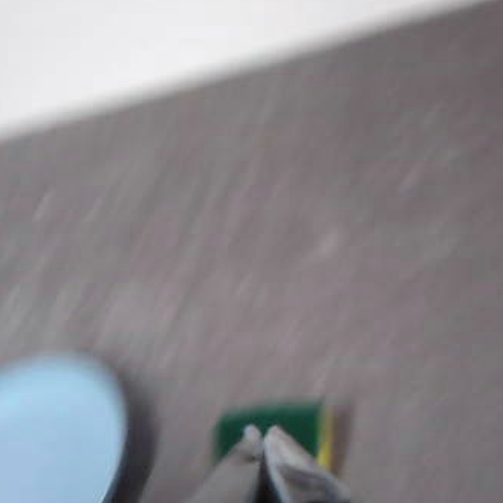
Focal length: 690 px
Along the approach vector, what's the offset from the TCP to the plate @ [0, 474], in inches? 12.1 in
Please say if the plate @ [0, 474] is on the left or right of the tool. Left
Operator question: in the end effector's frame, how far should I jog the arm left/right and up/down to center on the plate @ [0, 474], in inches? Left 7.4 in, down 8.4 in
